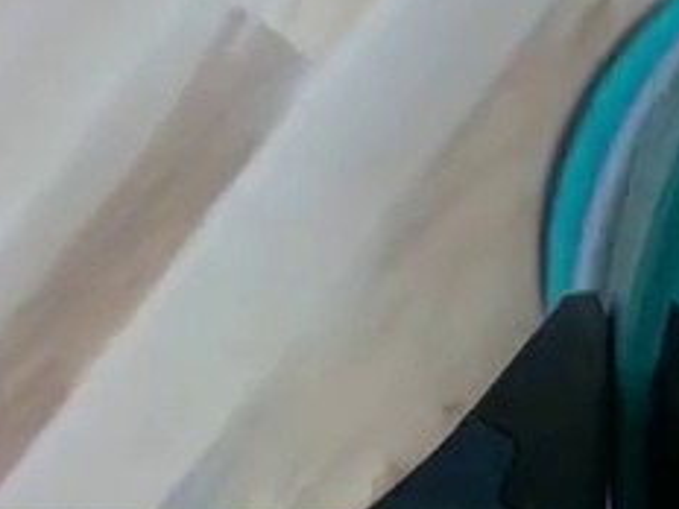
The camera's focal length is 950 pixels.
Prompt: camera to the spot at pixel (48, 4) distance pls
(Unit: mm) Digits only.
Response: 293

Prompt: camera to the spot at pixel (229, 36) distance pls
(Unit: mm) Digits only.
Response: 288

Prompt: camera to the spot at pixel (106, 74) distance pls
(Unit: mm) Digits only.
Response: 294

